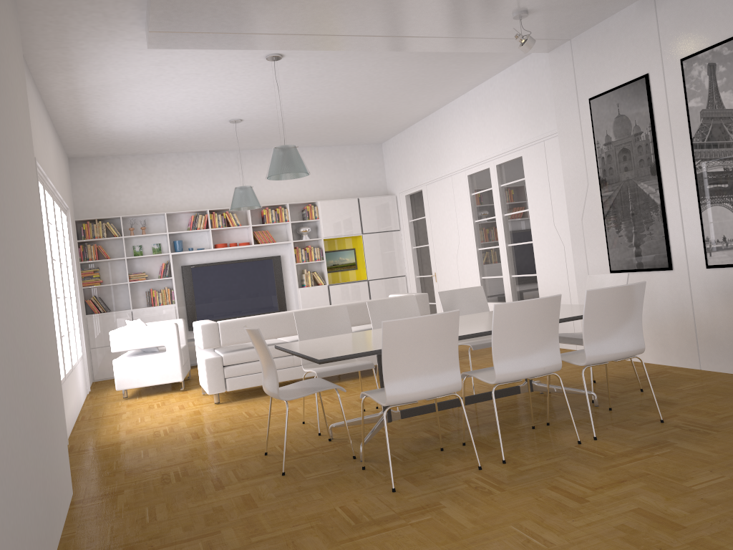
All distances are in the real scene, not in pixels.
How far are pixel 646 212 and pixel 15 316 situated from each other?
5201mm

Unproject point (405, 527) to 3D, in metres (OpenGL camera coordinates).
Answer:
(0.18, -1.24, -2.96)

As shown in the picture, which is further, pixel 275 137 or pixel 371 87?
pixel 275 137

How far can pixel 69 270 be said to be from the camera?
835cm

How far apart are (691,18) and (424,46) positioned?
2350 millimetres

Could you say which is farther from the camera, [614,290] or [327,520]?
[614,290]

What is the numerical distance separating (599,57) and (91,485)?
18.9ft

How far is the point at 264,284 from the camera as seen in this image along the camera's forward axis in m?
10.8

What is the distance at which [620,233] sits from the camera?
6199 millimetres

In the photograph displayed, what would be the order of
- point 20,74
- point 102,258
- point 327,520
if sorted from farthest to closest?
1. point 102,258
2. point 20,74
3. point 327,520

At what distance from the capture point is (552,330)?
3.86m

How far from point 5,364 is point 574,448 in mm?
3051

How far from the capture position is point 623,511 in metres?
2.85

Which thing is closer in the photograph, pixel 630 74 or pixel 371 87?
pixel 630 74

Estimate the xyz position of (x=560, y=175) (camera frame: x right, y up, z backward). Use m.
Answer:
(2.21, 0.98, -7.22)

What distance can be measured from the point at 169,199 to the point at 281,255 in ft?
6.82

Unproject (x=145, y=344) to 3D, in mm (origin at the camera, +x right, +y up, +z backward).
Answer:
(-2645, -995, -7601)

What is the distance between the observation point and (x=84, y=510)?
12.3 ft

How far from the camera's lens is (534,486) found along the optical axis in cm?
327

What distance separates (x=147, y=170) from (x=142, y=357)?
3.96 meters

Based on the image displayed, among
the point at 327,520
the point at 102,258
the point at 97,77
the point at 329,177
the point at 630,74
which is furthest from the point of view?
the point at 329,177

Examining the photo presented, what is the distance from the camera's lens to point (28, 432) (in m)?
2.77

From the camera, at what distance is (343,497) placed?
3446 millimetres
